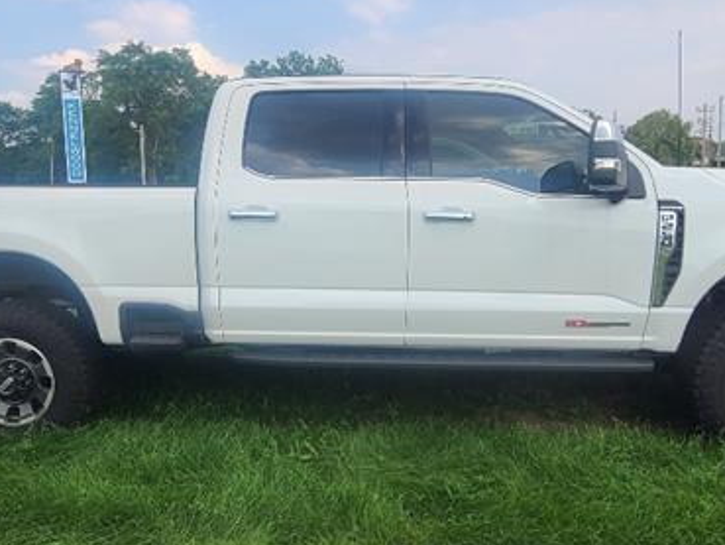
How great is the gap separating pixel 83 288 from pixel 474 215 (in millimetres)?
2038

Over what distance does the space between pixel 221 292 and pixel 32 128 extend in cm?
8077

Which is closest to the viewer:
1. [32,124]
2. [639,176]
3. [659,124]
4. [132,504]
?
[132,504]

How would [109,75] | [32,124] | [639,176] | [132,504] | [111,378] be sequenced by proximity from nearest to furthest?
[132,504]
[639,176]
[111,378]
[109,75]
[32,124]

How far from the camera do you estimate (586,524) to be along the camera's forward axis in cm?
291

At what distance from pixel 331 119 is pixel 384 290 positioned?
0.95 metres

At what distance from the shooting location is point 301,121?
3.99 metres

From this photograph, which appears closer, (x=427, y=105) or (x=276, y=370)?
(x=427, y=105)

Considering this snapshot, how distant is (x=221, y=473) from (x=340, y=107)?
193cm

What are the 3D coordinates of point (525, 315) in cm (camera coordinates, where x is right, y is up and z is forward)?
(81, -21, 376)

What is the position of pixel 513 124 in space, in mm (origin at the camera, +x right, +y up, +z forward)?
(780, 763, 3915)

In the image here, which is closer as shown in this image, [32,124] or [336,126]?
[336,126]

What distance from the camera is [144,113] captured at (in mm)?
53028

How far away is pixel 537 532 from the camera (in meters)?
2.86

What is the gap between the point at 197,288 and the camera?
3.89 meters

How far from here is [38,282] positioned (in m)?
4.10

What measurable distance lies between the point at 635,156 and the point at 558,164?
390 mm

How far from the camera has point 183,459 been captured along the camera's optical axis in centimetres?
353

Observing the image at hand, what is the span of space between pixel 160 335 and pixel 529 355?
1.89m

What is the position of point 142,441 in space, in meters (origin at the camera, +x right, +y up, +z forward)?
(-1.08, -0.83, 3.72)

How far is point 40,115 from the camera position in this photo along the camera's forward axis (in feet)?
229

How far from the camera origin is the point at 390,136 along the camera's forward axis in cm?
392
